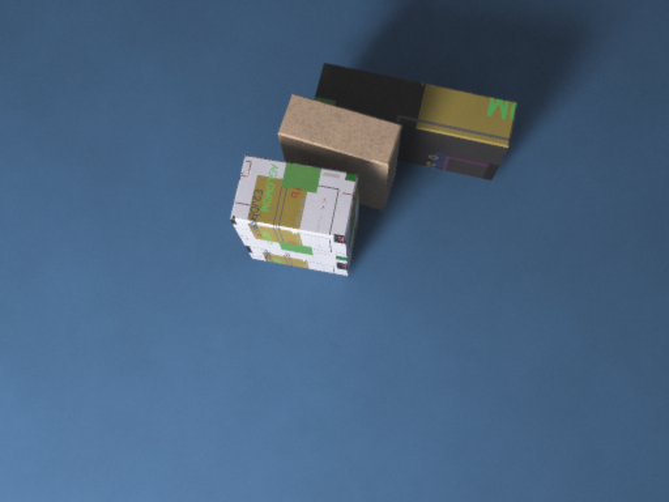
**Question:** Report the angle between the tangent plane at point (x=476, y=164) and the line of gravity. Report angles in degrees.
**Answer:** 0°

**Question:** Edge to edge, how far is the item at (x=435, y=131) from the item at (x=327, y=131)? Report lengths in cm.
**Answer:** 0.5 centimetres

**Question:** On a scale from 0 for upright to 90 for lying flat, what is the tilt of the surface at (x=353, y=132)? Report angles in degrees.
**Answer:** 90°

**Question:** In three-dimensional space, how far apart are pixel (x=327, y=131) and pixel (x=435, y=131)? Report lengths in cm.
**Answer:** 5.7 centimetres

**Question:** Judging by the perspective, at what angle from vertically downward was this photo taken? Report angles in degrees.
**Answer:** 14°

